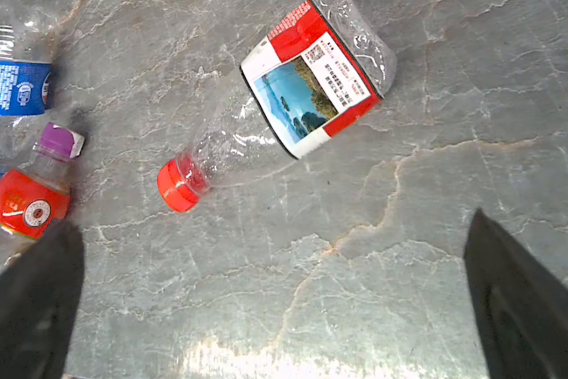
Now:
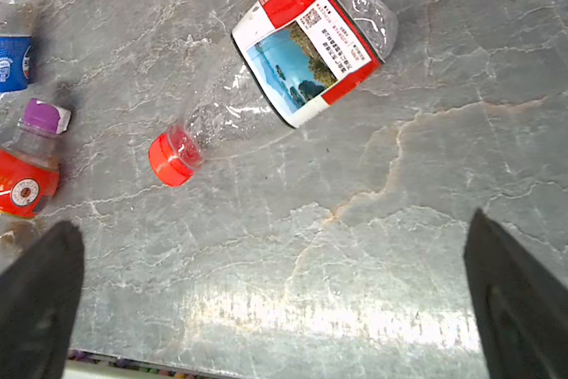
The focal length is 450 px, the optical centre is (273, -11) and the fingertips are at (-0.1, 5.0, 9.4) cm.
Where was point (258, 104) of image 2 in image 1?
[264, 135]
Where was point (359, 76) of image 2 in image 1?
[359, 110]
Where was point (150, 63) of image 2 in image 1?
[162, 93]
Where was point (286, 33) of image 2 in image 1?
[291, 66]
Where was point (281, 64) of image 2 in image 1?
[285, 95]
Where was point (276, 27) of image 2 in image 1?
[282, 60]
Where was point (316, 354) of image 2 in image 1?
out of view
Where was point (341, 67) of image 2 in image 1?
[342, 101]
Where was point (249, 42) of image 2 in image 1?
[256, 74]
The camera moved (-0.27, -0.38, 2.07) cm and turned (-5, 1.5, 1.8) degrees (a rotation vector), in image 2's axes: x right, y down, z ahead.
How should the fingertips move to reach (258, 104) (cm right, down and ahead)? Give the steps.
In image 1: (264, 135)
Lens distortion: small, but non-square pixels can throw off triangulation
Depth by eye ≈ 28.5 cm
Right of the camera ≈ -0.9 cm
Down from the camera ≈ 6.8 cm
Offset = (right, down, depth) - fingertips = (-0.9, 6.8, 28.5) - (-0.1, 5.0, 9.4) = (-0.8, 1.8, 19.1) cm
Between the fingers? no
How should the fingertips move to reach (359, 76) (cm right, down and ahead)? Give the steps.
In image 1: (359, 110)
Lens distortion: small
With the camera's turn undone = (359, 110) rotated by (5, -1.5, -1.8) degrees = (348, 66)
Disparity in x = 348 - 359 = -11 px
Pixels from centre = 348 - 273 = 75 px
Depth = (focal length * move right - pixels from centre * move ahead) / disparity = (450 * (-0.27) - 75 * 2.07) / (-11) = (-121.5 - 155.25) / (-11) = -276.75 / (-11) = 25.2 cm
Right of the camera ≈ 4.8 cm
Down from the camera ≈ 4.6 cm
Offset = (right, down, depth) - fingertips = (4.8, 4.6, 25.2) - (-0.1, 5.0, 9.4) = (4.9, -0.4, 15.8) cm
Between the fingers? no
